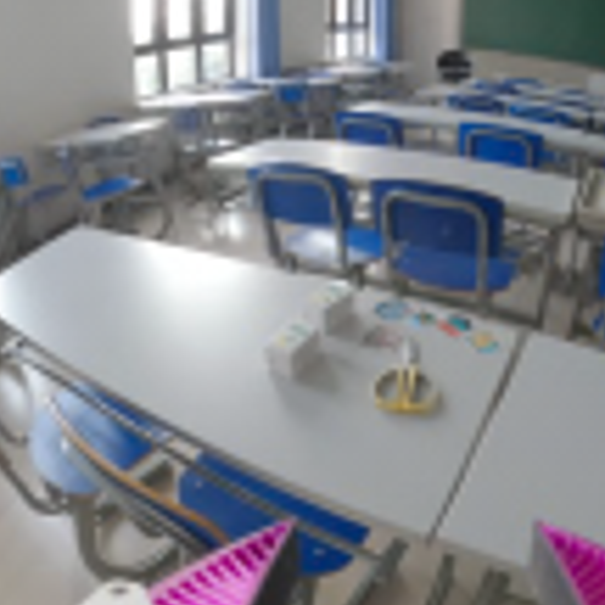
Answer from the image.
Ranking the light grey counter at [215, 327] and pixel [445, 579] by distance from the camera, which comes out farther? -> Pixel [445, 579].
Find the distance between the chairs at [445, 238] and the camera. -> 130.4 cm.
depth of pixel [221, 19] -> 428.0 cm.
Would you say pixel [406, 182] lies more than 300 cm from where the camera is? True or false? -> False.
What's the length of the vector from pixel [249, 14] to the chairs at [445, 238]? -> 410.8 cm.
